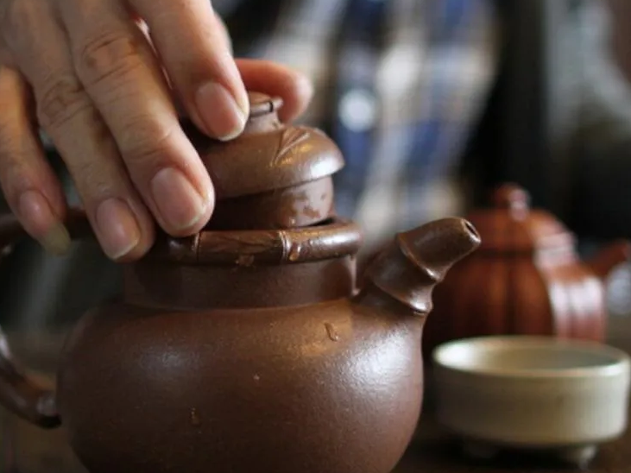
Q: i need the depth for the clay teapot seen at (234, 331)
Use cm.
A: 56.6
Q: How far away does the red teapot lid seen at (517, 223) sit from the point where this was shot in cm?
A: 73.7
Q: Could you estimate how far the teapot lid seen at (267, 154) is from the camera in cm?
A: 58.5
